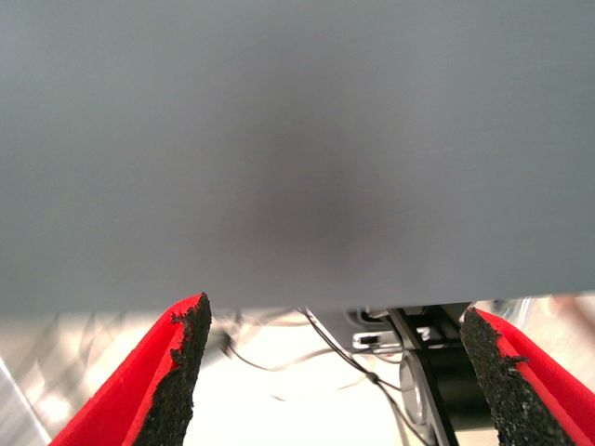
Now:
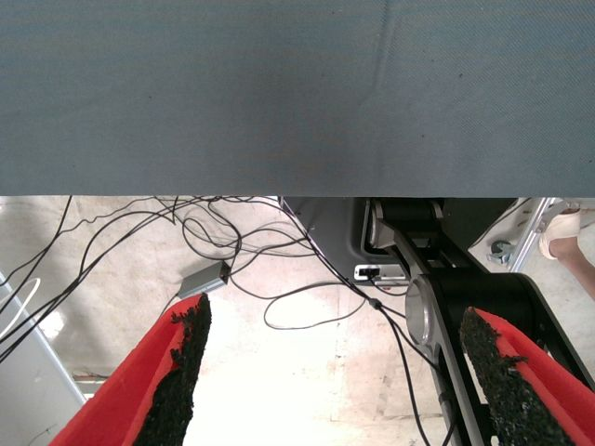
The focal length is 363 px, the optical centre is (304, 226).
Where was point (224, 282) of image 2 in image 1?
[226, 355]
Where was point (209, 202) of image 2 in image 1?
hidden
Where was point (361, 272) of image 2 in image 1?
[361, 341]
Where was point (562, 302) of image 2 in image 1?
[574, 360]
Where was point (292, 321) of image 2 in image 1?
[296, 392]
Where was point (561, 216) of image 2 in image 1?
hidden
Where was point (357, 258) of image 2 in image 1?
[355, 327]
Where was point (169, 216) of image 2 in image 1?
hidden
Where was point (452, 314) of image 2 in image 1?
[441, 391]
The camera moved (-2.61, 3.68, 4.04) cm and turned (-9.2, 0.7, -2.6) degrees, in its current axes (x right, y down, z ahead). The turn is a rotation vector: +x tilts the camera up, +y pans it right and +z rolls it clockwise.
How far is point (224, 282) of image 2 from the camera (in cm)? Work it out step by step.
In image 1: (226, 355)
Lens distortion: small
Without the rotation = (226, 355) rotated by (9.2, -0.7, 2.6) degrees = (220, 289)
Disparity in y = 289 - 282 = 7 px, too small to triangulate
Estimated depth: about 140.1 cm
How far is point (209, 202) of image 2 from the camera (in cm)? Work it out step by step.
In image 1: hidden, so can't triangulate
Estimated depth: about 128.3 cm
